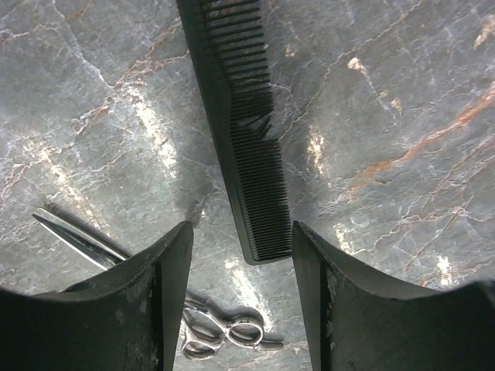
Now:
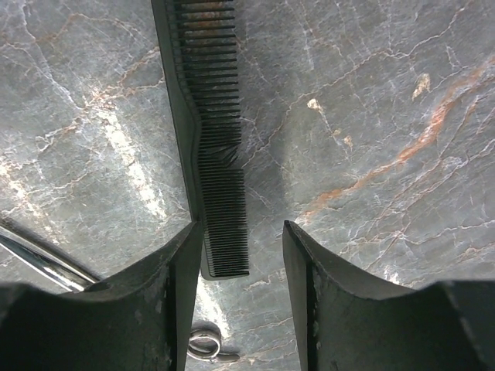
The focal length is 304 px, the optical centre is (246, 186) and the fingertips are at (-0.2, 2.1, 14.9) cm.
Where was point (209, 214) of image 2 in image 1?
[247, 192]
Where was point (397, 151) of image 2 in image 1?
[455, 113]
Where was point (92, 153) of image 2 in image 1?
[125, 133]
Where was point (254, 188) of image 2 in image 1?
[293, 163]
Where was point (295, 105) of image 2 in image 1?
[334, 66]
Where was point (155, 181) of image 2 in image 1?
[188, 159]
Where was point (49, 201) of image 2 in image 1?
[88, 184]
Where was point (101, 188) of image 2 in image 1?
[136, 169]
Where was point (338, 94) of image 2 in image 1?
[383, 50]
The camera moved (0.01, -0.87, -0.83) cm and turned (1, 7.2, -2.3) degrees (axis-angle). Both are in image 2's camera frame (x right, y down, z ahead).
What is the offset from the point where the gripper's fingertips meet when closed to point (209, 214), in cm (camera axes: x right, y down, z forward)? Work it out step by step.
Match in image 1: (247, 192)
Lens distortion: small
With the camera's turn undone = (247, 192) rotated by (-1, -7.2, 2.3) degrees = (208, 197)
Shift in y = 197 - 214 = -17 px
Pixels from centre = 197 - 186 = 11 px
Depth = (focal length * move down - pixels from centre * move ahead) / shift = (304 * (-0.87) - 11 * (-0.83)) / (-17) = (-264.48 - (-9.13)) / (-17) = -255.35 / (-17) = 15.0 cm
Right of the camera = (x - centre x) * depth / focal length = (209 - 246) * 15.0 / 304 = -1.8 cm
Down from the camera = (y - centre y) * depth / focal length = (214 - 186) * 15.0 / 304 = 1.4 cm
From the fingertips = (right, down, depth) - fingertips = (-1.8, 1.4, 15.0) - (-0.2, 2.1, 14.9) = (-1.6, -0.7, 0.1) cm
Between the fingers? maybe
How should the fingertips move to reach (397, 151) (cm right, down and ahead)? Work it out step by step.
Match in image 1: (455, 113)
Lens distortion: small
With the camera's turn undone = (455, 113) rotated by (-1, -7.2, 2.3) degrees = (405, 131)
Shift in y = 131 - 151 = -20 px
Pixels from centre = 131 - 186 = -55 px
Depth = (focal length * move down - pixels from centre * move ahead) / shift = (304 * (-0.87) - (-55) * (-0.83)) / (-20) = (-264.48 - 45.65) / (-20) = -310.13 / (-20) = 15.5 cm
Right of the camera = (x - centre x) * depth / focal length = (397 - 246) * 15.5 / 304 = 7.7 cm
Down from the camera = (y - centre y) * depth / focal length = (151 - 186) * 15.5 / 304 = -1.8 cm
From the fingertips = (right, down, depth) - fingertips = (7.7, -1.8, 15.5) - (-0.2, 2.1, 14.9) = (7.9, -3.9, 0.6) cm
Between the fingers? no
